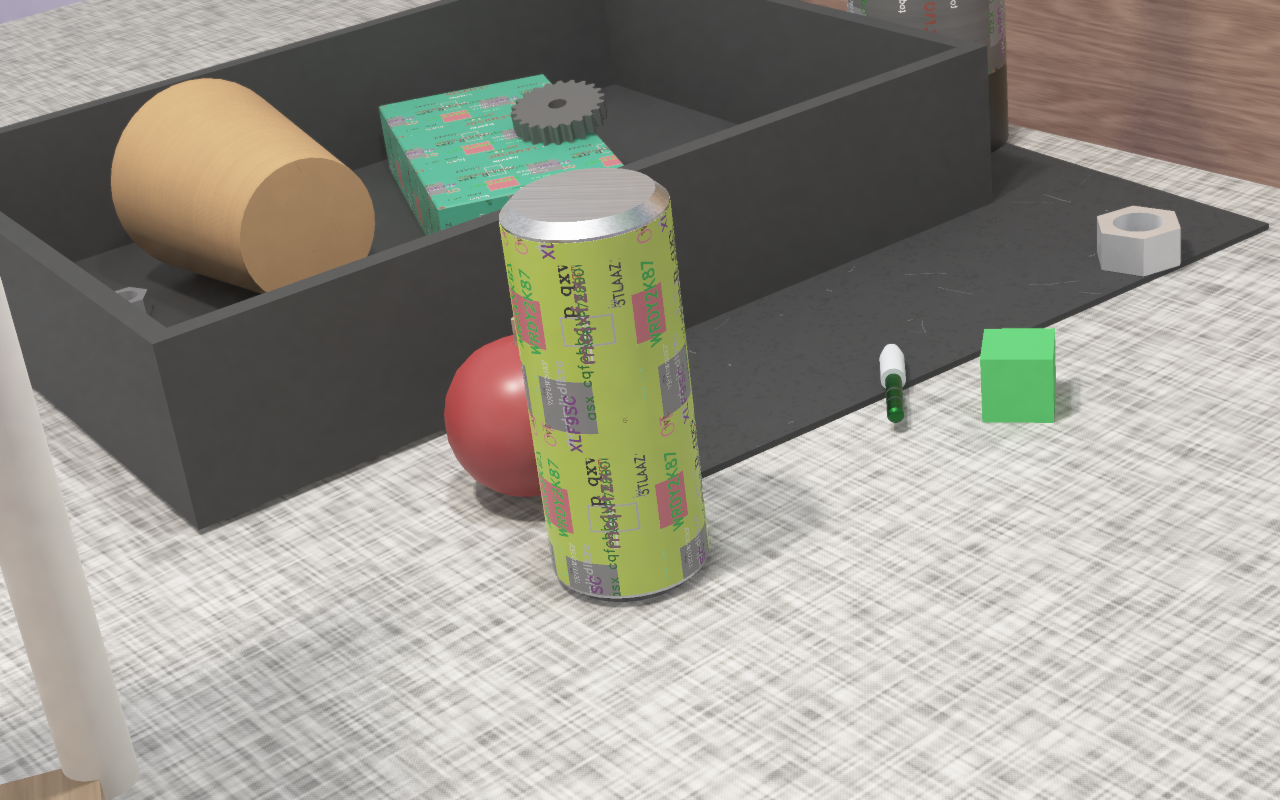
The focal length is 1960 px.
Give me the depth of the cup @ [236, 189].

82.2 cm.

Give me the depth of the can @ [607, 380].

60.1 cm.

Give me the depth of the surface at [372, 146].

103.8 cm.

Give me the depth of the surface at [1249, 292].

79.6 cm.

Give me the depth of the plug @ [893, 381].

73.7 cm.

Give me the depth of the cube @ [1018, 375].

71.1 cm.

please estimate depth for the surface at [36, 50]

135.0 cm.

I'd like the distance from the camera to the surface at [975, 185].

89.4 cm.

